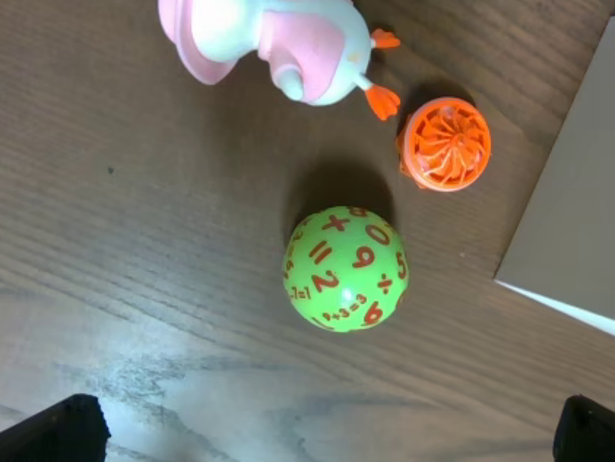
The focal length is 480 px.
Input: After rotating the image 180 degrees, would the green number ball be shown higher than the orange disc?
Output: yes
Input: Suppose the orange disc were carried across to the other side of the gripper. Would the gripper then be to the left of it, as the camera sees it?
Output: no
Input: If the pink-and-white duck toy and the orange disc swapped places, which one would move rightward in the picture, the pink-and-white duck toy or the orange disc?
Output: the pink-and-white duck toy
